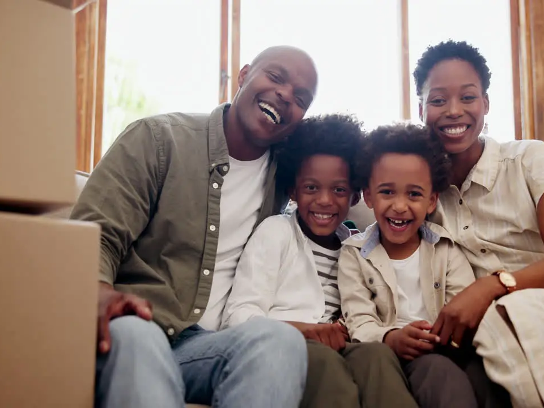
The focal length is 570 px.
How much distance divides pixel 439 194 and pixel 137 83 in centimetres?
224

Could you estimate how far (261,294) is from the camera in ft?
4.03

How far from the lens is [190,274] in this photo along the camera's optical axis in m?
1.23

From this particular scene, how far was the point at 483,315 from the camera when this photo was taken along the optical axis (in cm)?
107

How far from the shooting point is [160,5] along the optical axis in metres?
3.30

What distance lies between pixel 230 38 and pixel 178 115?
197cm

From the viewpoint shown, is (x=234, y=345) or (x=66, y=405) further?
(x=234, y=345)

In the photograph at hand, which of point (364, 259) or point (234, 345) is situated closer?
point (234, 345)

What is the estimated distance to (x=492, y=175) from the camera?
133 cm

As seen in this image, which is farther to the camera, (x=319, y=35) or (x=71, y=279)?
(x=319, y=35)

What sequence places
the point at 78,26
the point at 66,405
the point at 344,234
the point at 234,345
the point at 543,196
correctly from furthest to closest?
the point at 78,26 → the point at 344,234 → the point at 543,196 → the point at 234,345 → the point at 66,405

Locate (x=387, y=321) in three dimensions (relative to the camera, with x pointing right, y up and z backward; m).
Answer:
(0.26, -0.26, -1.27)

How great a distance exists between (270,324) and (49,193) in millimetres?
438

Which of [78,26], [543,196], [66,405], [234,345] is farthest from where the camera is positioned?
[78,26]

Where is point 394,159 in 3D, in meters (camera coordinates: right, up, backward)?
(0.30, 0.11, -1.38)

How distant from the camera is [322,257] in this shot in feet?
4.64

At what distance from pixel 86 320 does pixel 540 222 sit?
966 mm

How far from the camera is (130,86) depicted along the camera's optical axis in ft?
10.5

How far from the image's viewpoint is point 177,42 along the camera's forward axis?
3290 millimetres

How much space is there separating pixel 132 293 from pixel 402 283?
0.60 meters

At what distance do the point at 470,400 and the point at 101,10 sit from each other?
113 inches

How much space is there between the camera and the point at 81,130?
117 inches

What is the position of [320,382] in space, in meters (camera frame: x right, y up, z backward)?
(0.08, -0.31, -0.99)
